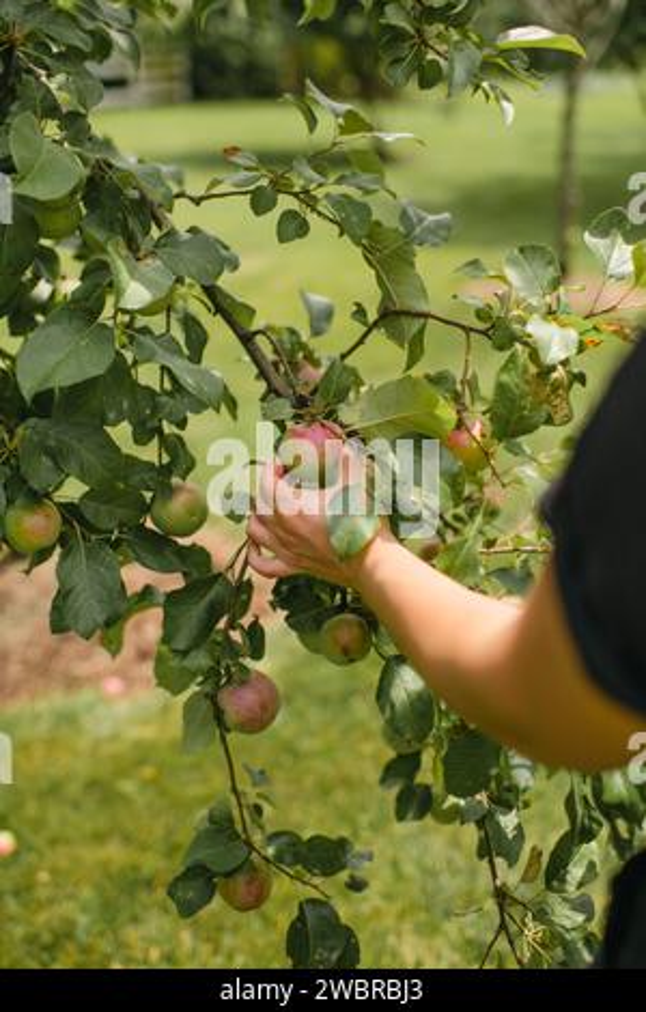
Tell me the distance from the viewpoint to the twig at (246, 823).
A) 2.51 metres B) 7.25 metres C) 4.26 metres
A
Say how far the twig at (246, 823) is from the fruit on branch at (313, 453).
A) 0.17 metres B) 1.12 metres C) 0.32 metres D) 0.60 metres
D
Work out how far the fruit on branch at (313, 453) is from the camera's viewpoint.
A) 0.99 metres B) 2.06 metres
B
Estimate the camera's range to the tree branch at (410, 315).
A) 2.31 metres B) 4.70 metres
A
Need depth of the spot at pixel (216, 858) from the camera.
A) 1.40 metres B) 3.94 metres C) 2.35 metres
C
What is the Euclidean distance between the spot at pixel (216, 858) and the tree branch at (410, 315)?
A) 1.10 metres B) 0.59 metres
B
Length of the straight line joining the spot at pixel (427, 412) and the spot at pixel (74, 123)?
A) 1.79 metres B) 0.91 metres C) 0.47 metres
C
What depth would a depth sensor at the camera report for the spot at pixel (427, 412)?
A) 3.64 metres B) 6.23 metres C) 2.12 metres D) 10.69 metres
C
